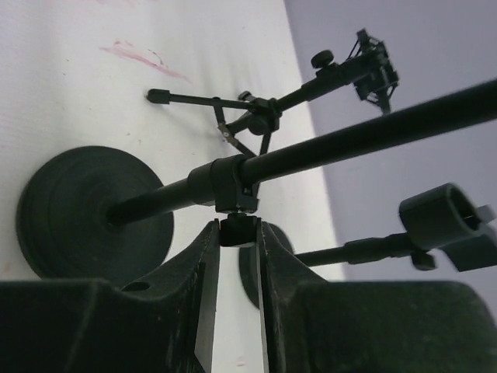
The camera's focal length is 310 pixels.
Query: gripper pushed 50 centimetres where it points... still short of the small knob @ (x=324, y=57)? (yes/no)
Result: no
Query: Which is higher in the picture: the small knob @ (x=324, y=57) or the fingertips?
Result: In the picture, the small knob @ (x=324, y=57) appears higher than the fingertips.
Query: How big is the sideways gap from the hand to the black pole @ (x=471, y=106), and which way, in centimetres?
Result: 7.1 centimetres right to line up with the black pole @ (x=471, y=106).
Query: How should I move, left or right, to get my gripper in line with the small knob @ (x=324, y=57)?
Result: Right, judging by the image.
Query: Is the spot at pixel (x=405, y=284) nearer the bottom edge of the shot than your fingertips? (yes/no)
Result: Yes.
